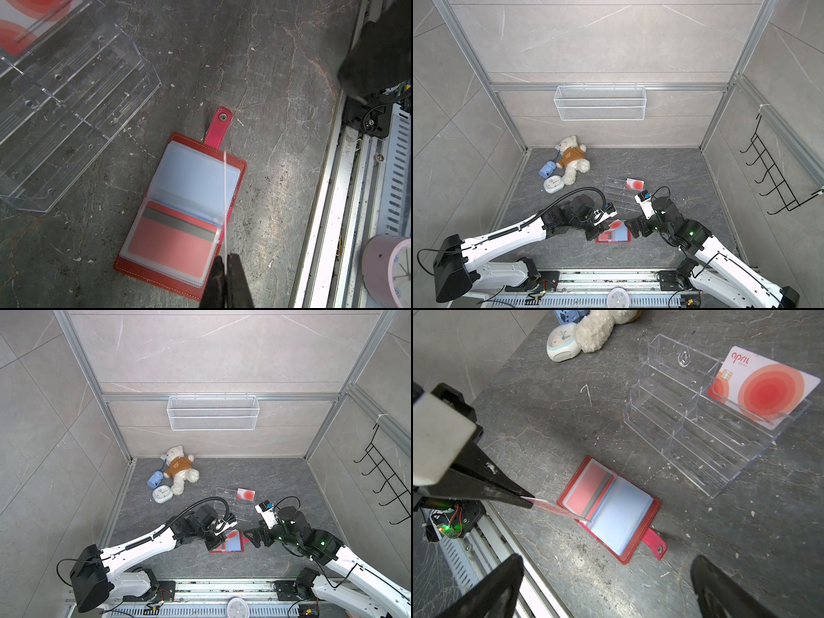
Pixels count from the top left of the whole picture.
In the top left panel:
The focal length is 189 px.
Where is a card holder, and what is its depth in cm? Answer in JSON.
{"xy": [191, 175], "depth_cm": 23.1}
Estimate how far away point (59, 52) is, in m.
0.194
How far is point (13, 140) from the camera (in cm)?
22.1
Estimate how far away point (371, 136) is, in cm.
28.8
